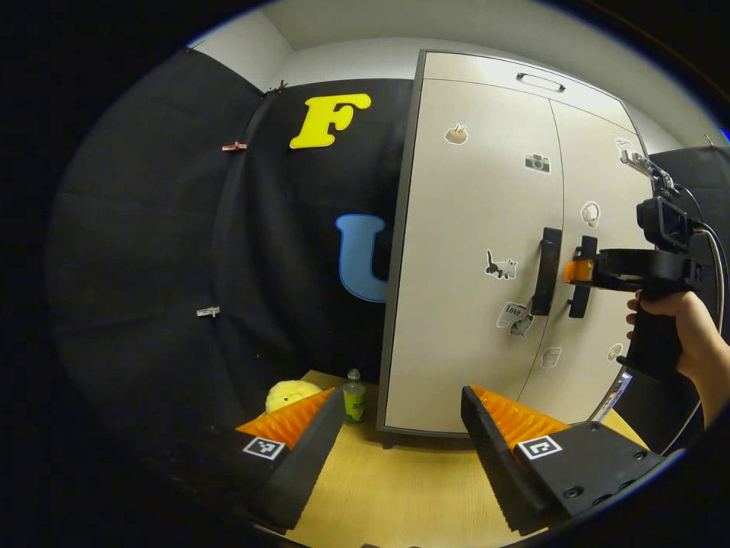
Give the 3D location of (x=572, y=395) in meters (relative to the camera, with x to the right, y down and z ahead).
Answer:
(0.407, 0.287, 0.298)

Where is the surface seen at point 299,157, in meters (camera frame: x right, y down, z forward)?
(-0.254, -0.477, 0.780)

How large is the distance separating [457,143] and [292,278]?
2.323 ft

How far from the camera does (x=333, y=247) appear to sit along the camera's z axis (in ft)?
2.634

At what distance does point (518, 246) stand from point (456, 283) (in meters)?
0.119

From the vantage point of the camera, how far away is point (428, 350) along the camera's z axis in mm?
381

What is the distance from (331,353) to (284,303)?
27.3 cm

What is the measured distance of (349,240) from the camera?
789mm

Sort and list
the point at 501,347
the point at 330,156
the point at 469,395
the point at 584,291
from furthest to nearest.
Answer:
the point at 330,156
the point at 501,347
the point at 584,291
the point at 469,395

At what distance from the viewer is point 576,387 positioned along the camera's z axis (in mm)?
294

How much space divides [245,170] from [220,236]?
0.297 meters

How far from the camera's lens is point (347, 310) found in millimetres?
823

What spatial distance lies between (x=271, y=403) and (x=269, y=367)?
0.441m

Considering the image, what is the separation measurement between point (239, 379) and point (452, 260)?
1.051 meters

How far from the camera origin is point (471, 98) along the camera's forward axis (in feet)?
0.989

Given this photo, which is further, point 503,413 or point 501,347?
point 501,347

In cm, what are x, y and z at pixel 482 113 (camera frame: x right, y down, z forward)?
(18.9, -32.3, 30.1)

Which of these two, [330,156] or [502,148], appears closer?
[502,148]

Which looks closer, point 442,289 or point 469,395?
point 469,395

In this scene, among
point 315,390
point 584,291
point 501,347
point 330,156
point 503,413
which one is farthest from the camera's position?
point 330,156

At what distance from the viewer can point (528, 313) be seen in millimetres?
324

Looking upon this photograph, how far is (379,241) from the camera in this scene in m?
0.769

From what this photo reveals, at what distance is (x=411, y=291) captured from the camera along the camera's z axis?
1.221 feet
